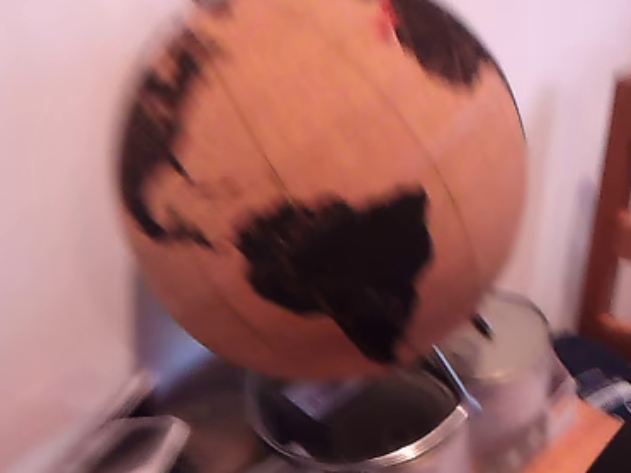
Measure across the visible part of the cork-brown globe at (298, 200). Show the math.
True size ≈ 21.3 cm
Edge pixels: (191, 333), (451, 12)
Apparent size = √((451 − 191)² + (333 − 12)²) = 413 px
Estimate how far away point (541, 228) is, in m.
0.883
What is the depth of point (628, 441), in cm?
18.0
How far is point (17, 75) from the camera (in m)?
0.444
